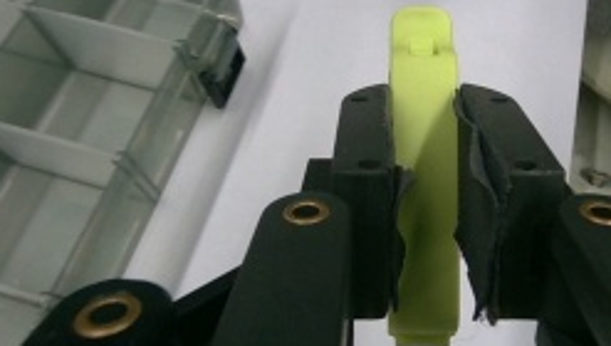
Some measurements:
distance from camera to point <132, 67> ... 0.24 m.
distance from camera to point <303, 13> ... 0.26 m.
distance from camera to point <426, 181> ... 0.09 m.
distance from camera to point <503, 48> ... 0.25 m.
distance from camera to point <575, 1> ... 0.25 m.
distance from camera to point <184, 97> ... 0.22 m.
